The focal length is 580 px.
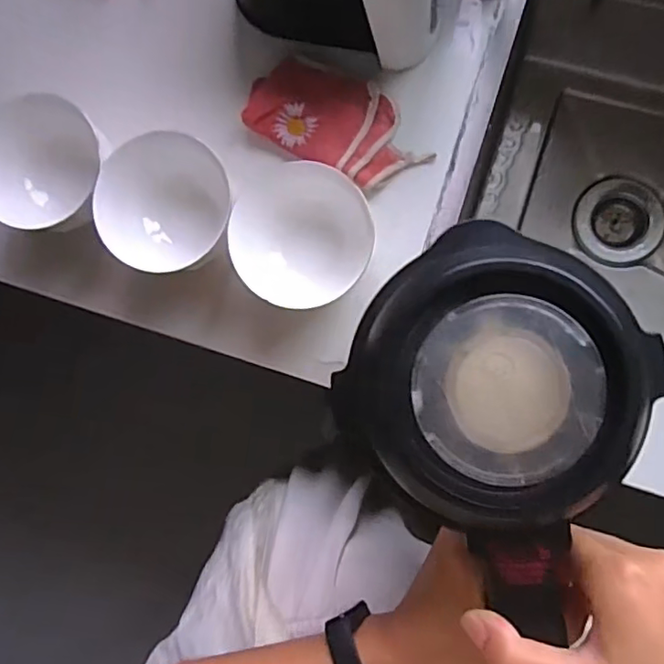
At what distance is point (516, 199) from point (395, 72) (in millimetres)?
263

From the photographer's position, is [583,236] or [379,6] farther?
[583,236]

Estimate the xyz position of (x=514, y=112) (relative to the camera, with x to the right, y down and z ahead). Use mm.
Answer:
(234, -281, 717)

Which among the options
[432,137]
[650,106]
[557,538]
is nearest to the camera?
[557,538]

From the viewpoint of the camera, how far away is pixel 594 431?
0.23m

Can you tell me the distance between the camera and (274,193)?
507 mm

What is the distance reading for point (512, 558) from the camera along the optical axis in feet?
0.88

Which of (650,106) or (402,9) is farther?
(650,106)

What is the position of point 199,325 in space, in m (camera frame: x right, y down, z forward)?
(-0.127, -0.008, 0.577)

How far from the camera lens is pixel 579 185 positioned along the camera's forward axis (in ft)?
2.37

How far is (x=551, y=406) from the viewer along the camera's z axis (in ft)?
0.78

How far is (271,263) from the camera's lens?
20.17 inches

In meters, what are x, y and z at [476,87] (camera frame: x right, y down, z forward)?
(0.138, -0.232, 0.533)

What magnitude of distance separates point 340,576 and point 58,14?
72.4 cm

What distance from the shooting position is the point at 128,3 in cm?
61.4

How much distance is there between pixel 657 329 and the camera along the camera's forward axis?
2.318 ft

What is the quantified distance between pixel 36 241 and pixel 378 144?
34.6cm

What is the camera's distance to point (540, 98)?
0.71 m

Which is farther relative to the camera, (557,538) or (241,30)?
(241,30)

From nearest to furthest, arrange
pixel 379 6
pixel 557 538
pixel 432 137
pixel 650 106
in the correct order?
pixel 557 538, pixel 379 6, pixel 432 137, pixel 650 106

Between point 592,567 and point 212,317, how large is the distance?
411 mm

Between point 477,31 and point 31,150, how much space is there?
1.450 ft

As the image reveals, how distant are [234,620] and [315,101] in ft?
1.47
